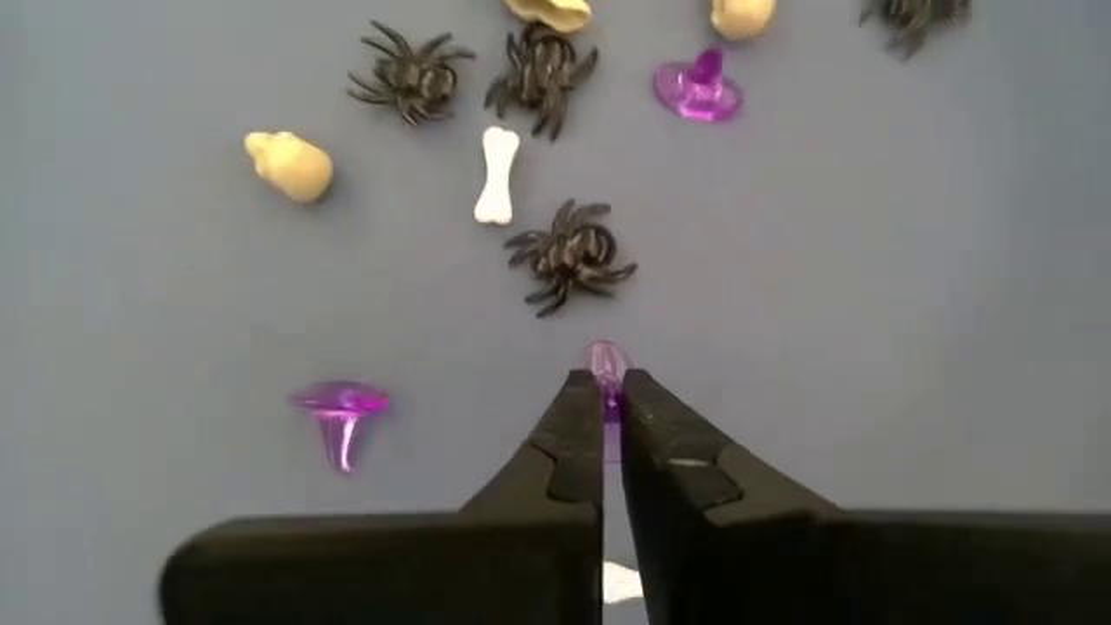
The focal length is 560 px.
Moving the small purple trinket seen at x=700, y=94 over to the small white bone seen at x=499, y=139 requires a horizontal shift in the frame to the left.
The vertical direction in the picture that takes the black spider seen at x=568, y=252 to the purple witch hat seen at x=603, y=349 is down.
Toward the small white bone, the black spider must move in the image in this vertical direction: up.
